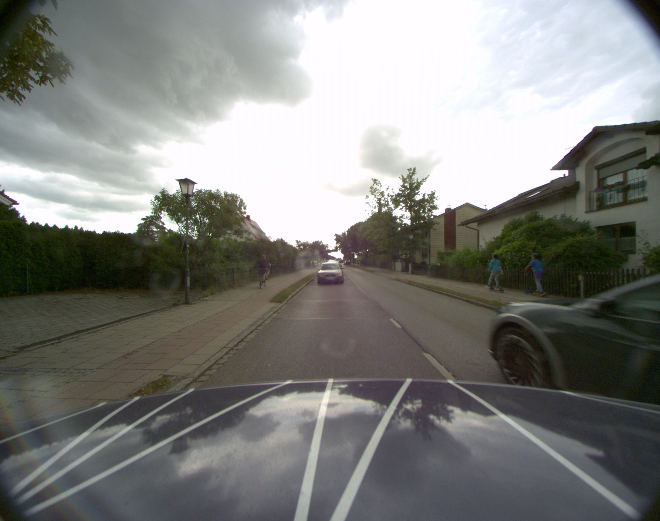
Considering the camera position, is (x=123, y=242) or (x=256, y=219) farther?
(x=256, y=219)

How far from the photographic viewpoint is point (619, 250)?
32.2 feet

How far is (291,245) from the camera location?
101 ft

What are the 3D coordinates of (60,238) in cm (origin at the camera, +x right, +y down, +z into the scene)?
(-1146, -104, 982)

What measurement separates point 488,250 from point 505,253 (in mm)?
3127

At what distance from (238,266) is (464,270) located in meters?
14.3

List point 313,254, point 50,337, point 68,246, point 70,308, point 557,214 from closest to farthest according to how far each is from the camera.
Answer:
point 50,337 < point 70,308 < point 68,246 < point 557,214 < point 313,254

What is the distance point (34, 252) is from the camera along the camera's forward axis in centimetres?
895

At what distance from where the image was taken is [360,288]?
527 inches

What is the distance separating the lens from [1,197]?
11.0 metres

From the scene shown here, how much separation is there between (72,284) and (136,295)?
3055mm

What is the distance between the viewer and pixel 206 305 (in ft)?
27.5

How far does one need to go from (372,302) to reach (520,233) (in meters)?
8.19

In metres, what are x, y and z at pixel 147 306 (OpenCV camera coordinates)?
(-6.24, 1.47, 7.85)

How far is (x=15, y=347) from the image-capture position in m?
4.24

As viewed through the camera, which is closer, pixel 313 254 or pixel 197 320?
pixel 197 320

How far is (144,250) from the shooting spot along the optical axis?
10.9 m

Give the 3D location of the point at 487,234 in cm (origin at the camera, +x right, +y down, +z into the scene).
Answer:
(1271, -229, 1881)

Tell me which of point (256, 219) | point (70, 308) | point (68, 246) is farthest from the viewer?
point (256, 219)

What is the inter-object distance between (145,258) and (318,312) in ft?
29.9

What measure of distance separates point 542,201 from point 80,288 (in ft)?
77.1

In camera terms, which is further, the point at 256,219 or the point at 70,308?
the point at 256,219

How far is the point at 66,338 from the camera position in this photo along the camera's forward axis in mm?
4751
